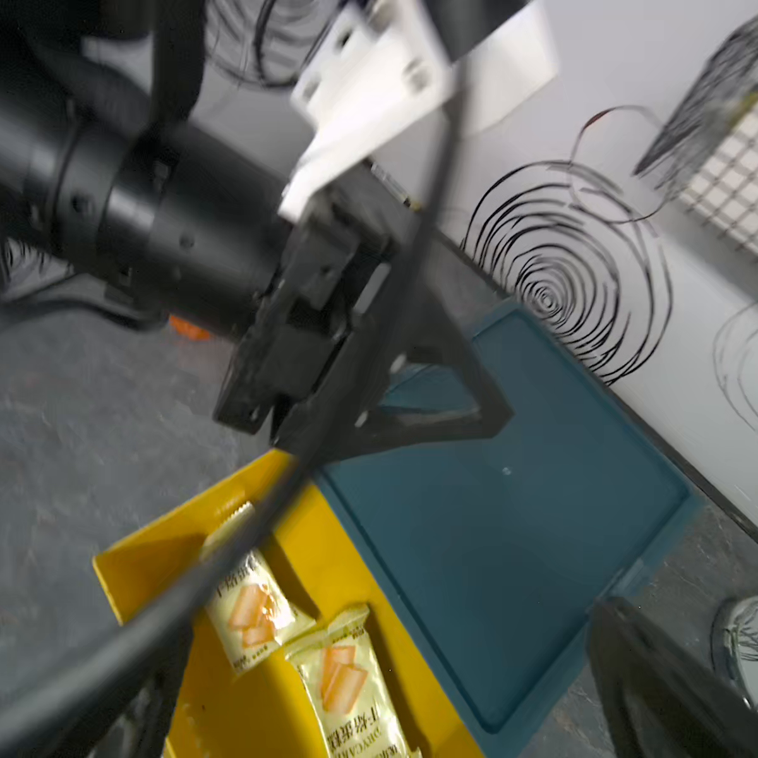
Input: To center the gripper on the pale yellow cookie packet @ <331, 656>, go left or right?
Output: left
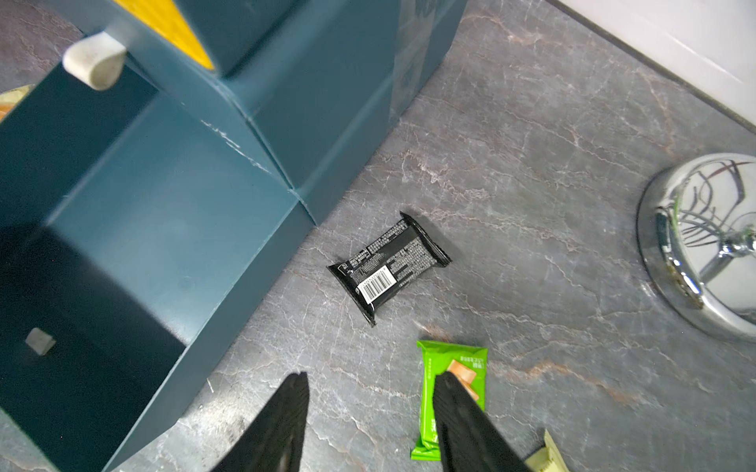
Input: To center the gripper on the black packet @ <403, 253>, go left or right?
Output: right
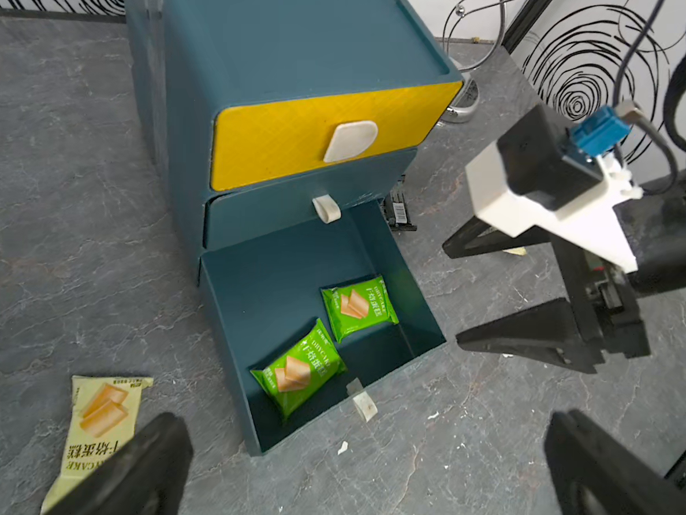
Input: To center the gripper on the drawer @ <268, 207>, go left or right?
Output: left
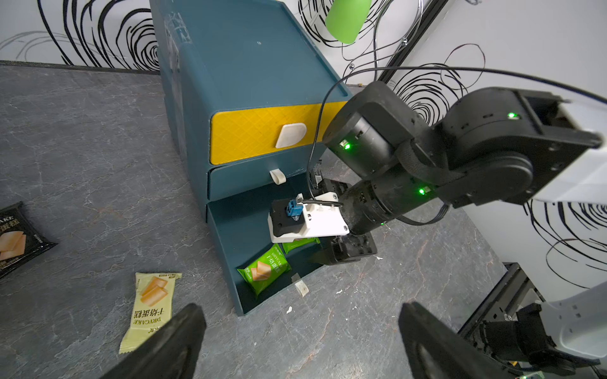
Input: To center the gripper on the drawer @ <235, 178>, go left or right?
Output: left
